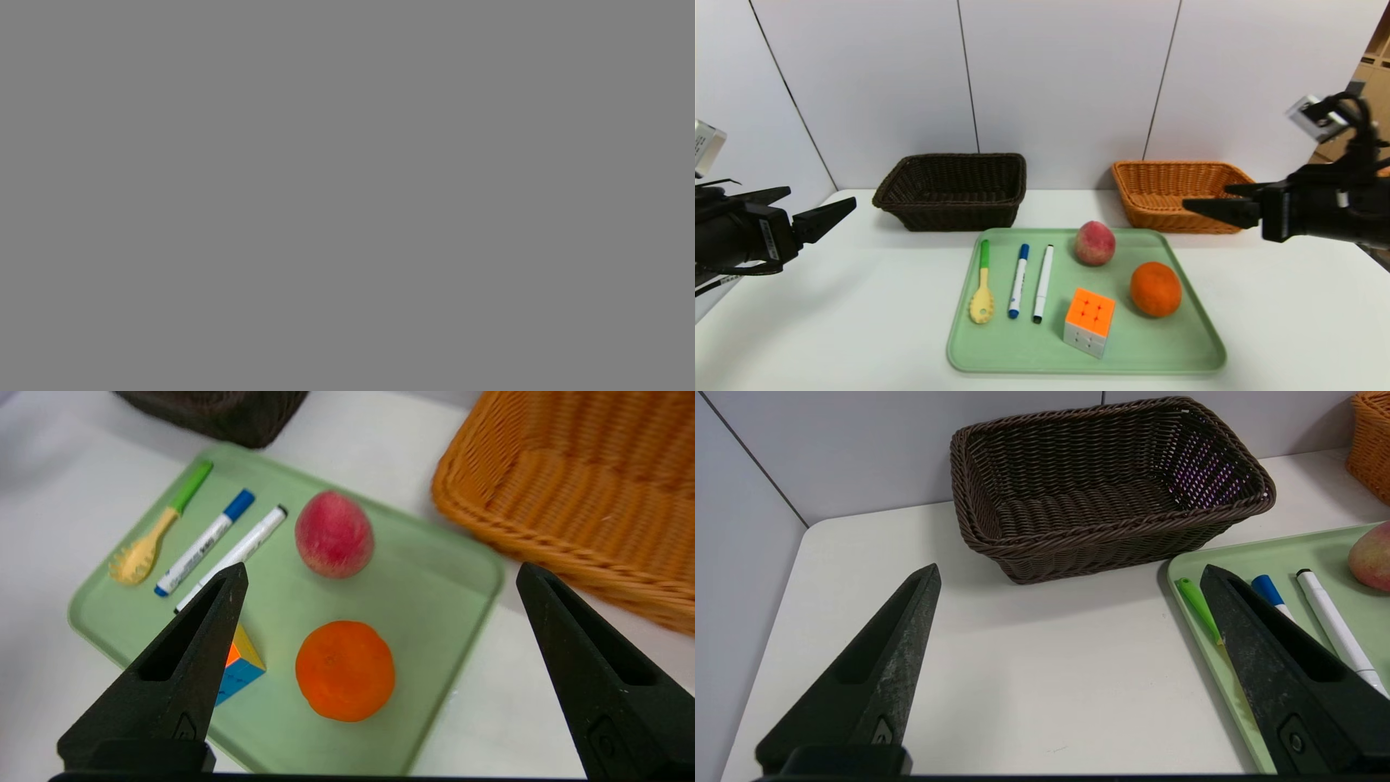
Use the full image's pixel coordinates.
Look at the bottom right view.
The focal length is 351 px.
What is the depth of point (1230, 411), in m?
0.451
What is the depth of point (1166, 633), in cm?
34.7
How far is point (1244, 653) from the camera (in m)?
0.096
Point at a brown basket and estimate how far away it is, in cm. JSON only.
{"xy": [1108, 483], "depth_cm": 47.2}
